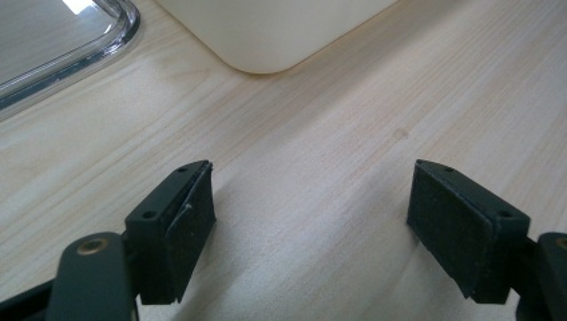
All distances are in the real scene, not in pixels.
Euclidean distance the point at column 424, row 170 to the point at column 308, row 161	4.8 cm.
Euclidean distance the point at column 169, row 149 to the point at column 377, row 84	10.0 cm.
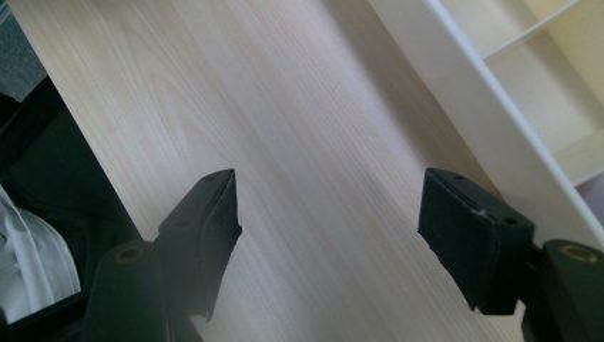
Euclidean distance the point at column 556, row 99 to the point at column 60, row 77	31.2 cm.
Euclidean distance the point at column 306, row 36 to the point at column 559, row 220	15.1 cm.
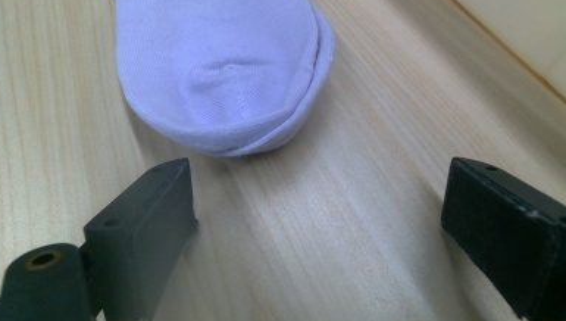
Euclidean distance the point at column 515, row 41 to the point at column 535, row 96	2.4 cm.
Euclidean distance the point at column 424, row 314 to the point at column 178, row 307	7.0 cm.
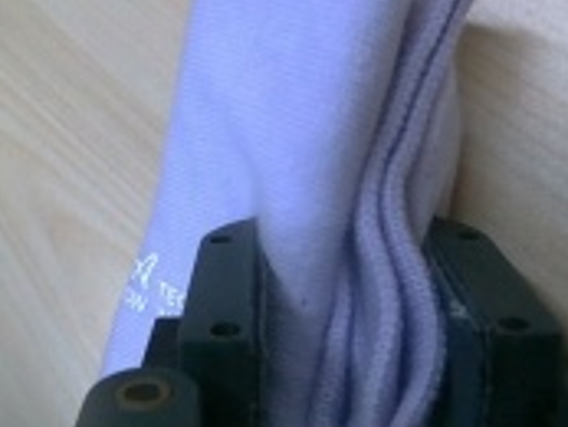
Euclidean distance the point at column 375, row 399 to the point at column 27, row 257	11.4 cm.
Euclidean distance the point at column 471, row 425 to the point at column 540, row 270	3.8 cm.
